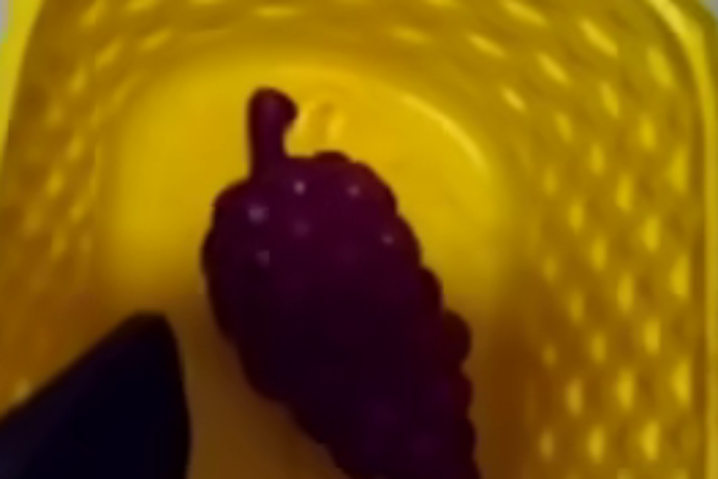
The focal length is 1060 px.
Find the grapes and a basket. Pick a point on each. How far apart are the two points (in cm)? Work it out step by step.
Grapes: pixel (344, 325), depth: about 31.1 cm
Basket: pixel (662, 88), depth: about 31.3 cm
Gap in the image plane: about 11.9 cm
Depth gap = 31.3 - 31.1 = 0.2 cm
Distance = sqrt(gap in the image plane^2 + depth gap^2) = sqrt(11.9^2 + 0.2^2) = 11.9 cm
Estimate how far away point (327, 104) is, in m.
0.365
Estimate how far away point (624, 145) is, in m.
0.326
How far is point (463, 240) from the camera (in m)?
0.365
